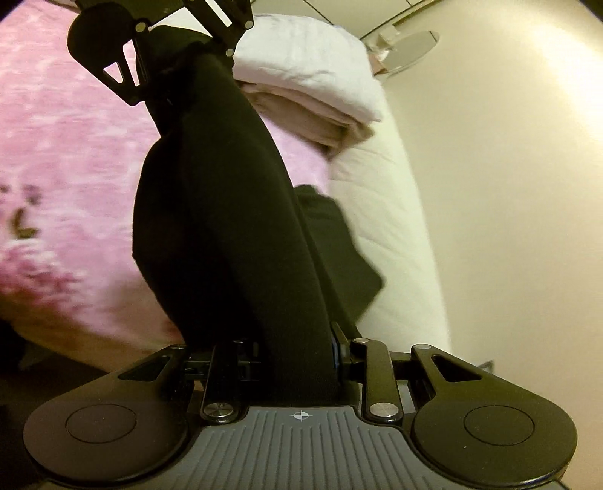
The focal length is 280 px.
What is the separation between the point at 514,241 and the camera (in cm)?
77.6

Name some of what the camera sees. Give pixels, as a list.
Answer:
- long white bolster (388,225)
- round glass disc (410,45)
- black garment (225,225)

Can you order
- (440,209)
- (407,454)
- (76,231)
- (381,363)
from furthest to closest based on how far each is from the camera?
(440,209), (76,231), (381,363), (407,454)

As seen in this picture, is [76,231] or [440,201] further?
[440,201]

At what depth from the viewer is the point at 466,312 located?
842 millimetres

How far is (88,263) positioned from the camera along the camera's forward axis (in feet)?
1.34

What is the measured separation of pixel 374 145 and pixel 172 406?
1.14m

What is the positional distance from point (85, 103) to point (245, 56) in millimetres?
532

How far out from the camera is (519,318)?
68.7 cm

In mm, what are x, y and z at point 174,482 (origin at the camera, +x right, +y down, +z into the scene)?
(-22, 39, 34)

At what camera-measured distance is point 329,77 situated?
2.784 ft

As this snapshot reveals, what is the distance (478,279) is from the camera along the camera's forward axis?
84.5 centimetres

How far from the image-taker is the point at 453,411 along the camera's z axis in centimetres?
5.2

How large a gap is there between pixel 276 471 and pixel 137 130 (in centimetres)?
73.7

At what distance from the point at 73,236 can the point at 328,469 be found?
1.800 ft

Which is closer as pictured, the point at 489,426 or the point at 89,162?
the point at 489,426

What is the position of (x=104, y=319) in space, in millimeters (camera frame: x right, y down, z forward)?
(-352, 103, 413)

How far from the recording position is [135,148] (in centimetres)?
53.8
